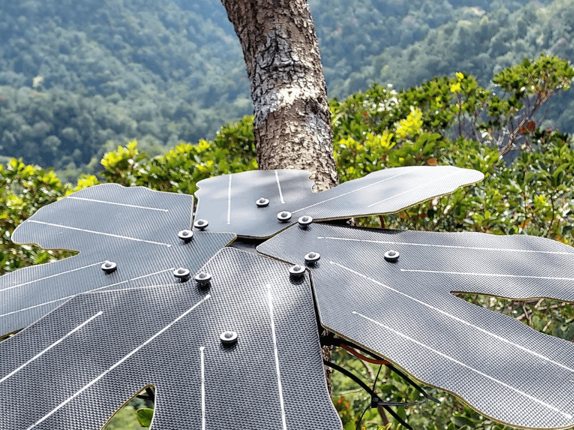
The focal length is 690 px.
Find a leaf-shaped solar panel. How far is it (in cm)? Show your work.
Location: (298, 198)
Edges: (198, 209), (483, 177)
Apparent size = √((483 - 198)² + (209 - 177)²) = 287 px
Actual size ≈ 24.5 cm
Distance = focal length · actual size / apparent size = 690 · 24.5 / 287 = 58.9 cm
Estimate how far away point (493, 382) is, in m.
0.40
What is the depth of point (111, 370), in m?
0.42
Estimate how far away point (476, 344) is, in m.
0.43
